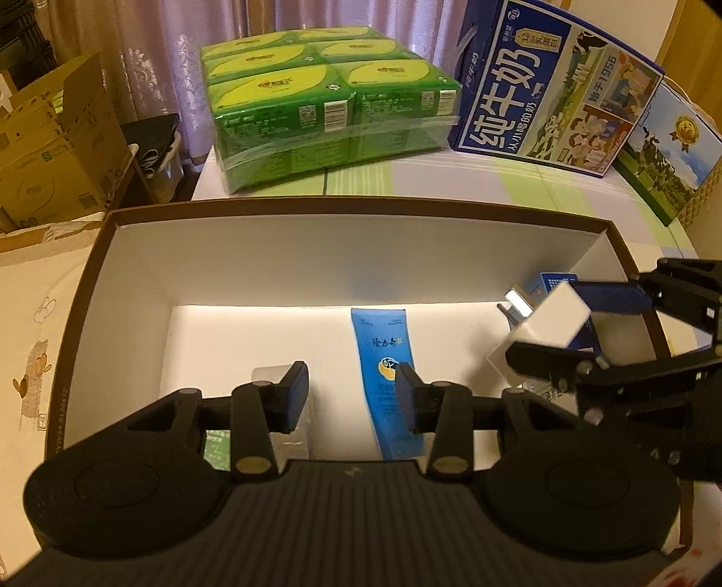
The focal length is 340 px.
Q: For this image, determine the depth of pixel [235, 236]. No need to be exact.
A: 7 inches.
Q: In the actual world, the brown-rimmed box at [316, 212] is how far from the blue tube at [384, 361]? No need to be exact.
A: 5 inches.
Q: Estimate the true distance between pixel [235, 236] and pixel [344, 312]. No need to be exact.
A: 4 inches.
